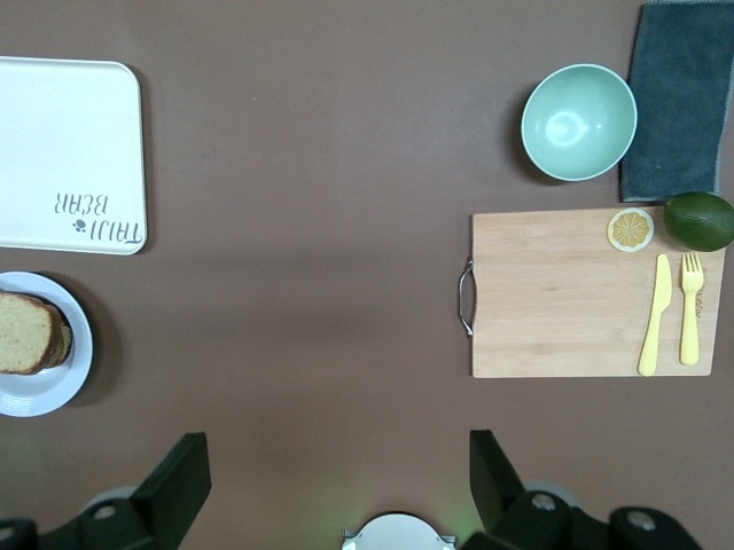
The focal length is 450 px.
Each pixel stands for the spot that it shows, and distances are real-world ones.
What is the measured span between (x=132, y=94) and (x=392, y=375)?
0.541m

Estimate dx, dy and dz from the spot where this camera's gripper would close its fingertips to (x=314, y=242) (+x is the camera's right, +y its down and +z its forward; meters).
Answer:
(-0.067, -0.109, 0.468)

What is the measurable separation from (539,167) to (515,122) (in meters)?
0.082

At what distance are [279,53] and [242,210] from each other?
0.216 m

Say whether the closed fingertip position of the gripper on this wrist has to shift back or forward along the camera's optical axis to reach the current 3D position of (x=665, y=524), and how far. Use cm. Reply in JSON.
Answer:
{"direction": "back", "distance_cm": 7.1}

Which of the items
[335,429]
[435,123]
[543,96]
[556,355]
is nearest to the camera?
[543,96]

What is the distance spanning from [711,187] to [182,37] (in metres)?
0.726

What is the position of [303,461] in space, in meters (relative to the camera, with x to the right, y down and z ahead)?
(-0.105, 0.294, 0.704)

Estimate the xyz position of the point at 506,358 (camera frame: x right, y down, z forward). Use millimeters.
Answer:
(196, 117, 635)

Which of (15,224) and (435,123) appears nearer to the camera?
(435,123)

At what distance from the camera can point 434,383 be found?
659 millimetres

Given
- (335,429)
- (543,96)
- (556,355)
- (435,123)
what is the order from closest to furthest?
(543,96)
(435,123)
(556,355)
(335,429)

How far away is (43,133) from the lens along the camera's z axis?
632 mm

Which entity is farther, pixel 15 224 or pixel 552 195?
pixel 15 224

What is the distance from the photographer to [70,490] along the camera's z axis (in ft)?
2.476

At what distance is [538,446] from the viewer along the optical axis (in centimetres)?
66.5

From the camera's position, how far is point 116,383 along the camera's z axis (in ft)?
2.317

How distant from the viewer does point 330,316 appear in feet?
2.141

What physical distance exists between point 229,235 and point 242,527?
49.2cm

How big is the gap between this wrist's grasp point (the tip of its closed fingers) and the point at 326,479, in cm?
60.7

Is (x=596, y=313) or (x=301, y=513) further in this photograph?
(x=301, y=513)

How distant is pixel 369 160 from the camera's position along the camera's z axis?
1.980ft

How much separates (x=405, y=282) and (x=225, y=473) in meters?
0.435

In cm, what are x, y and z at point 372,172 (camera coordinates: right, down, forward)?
(0.4, -14.3, 60.7)

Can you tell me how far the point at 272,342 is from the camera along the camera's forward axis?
668 mm

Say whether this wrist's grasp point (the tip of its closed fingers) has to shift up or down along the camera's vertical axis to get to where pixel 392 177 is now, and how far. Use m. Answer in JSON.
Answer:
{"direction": "up", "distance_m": 0.196}

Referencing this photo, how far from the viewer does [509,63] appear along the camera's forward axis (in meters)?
0.565
